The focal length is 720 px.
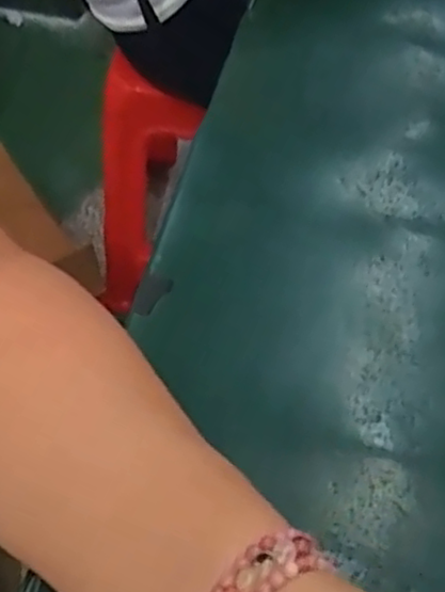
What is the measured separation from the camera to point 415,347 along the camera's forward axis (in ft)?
1.24

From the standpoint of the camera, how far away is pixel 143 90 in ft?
3.07

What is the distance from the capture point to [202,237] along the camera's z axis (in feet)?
1.36

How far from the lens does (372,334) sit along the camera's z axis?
38.0cm

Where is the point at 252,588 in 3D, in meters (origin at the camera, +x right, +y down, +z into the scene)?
(0.009, 0.081, 0.205)

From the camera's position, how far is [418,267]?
1.330 ft

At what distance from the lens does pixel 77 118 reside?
1.75 metres

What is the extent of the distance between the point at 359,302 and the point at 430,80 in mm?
206

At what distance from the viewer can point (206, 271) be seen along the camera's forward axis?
40.1 centimetres

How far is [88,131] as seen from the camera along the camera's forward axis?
1761 millimetres

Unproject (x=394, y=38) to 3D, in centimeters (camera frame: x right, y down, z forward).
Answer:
(13.2, -19.7, 53.3)

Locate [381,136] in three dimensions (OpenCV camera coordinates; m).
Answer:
(0.106, -0.106, 0.464)

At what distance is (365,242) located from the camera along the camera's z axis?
415 mm

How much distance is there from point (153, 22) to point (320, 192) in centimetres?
42.0

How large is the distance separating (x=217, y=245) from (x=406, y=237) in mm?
112
